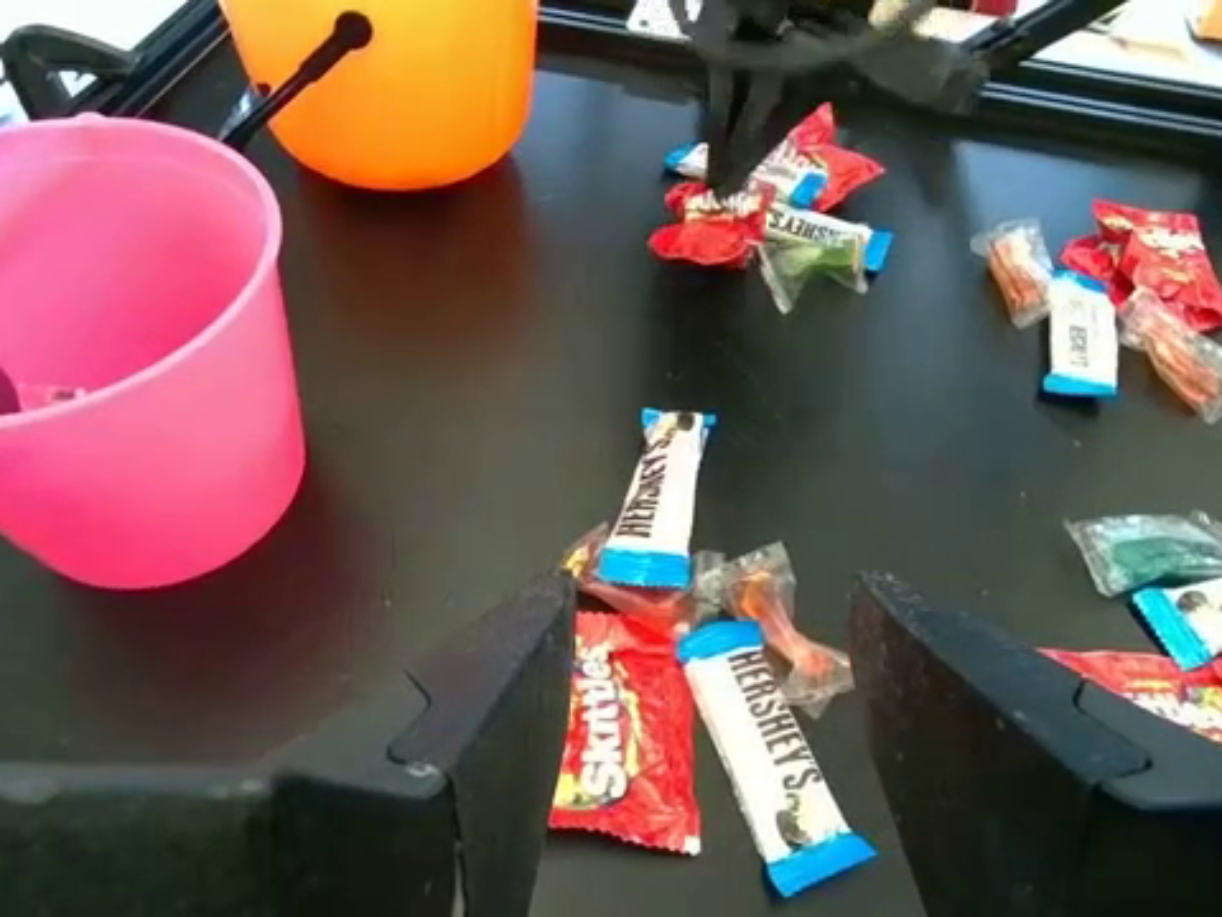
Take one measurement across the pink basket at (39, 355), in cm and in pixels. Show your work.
True size ≈ 15.6 cm
Edges: (16, 129), (62, 570)
Apparent size = √((62 - 16)² + (570 - 129)²) = 443 px
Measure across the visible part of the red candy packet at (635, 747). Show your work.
True size ≈ 7.7 cm
Edges: (623, 839), (652, 625)
Apparent size = √((652 - 623)² + (839 - 625)²) = 216 px
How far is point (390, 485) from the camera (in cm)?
34.7
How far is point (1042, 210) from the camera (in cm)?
50.0
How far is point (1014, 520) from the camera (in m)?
0.36
